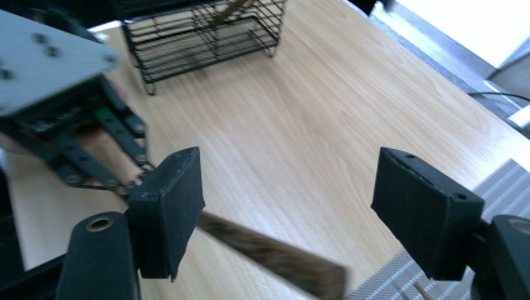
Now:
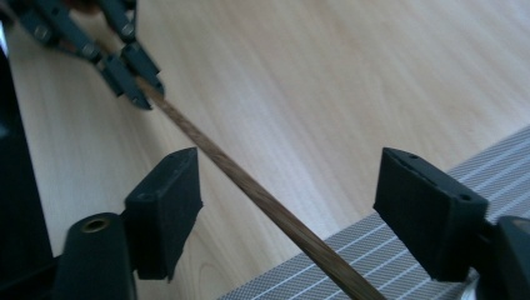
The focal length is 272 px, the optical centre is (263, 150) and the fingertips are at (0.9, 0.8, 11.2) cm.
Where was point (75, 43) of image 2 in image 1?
[99, 178]
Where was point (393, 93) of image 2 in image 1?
[357, 173]
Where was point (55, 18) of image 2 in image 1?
[82, 163]
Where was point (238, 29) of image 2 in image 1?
[219, 127]
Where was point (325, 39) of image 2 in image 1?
[295, 130]
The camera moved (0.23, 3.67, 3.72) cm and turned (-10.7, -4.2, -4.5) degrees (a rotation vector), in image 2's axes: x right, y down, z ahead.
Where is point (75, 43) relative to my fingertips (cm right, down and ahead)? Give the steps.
Match in image 1: (99, 178)
Lens distortion: small
Without the rotation = (99, 178) rotated by (10.7, 4.2, 4.5) degrees = (125, 115)
Parallax in y = 115 - 43 = 72 px
Pixels from centre = 115 - 150 = -35 px
Depth = (focal length * move down - pixels from centre * move ahead) / parallax = (272 * 3.67 - (-35) * 3.72) / 72 = (998.24 - (-130.2)) / 72 = 1128.44 / 72 = 15.7 cm
Right of the camera ≈ -11.0 cm
Down from the camera ≈ -6.3 cm
From the fingertips = (right, down, depth) - fingertips = (-11.0, -6.3, 15.7) - (0.9, 0.8, 11.2) = (-11.9, -7.1, 4.5) cm
Between the fingers? no
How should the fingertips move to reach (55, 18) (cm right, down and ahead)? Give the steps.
Match in image 1: (82, 163)
Lens distortion: small
Without the rotation = (82, 163) rotated by (10.7, 4.2, 4.5) degrees = (109, 99)
Parallax in y = 99 - 18 = 81 px
Pixels from centre = 99 - 150 = -51 px
Depth = (focal length * move down - pixels from centre * move ahead) / parallax = (272 * 3.67 - (-51) * 3.72) / 81 = (998.24 - (-189.72)) / 81 = 1187.96 / 81 = 14.7 cm
Right of the camera ≈ -11.4 cm
Down from the camera ≈ -7.2 cm
From the fingertips = (right, down, depth) - fingertips = (-11.4, -7.2, 14.7) - (0.9, 0.8, 11.2) = (-12.3, -8.0, 3.5) cm
Between the fingers? no
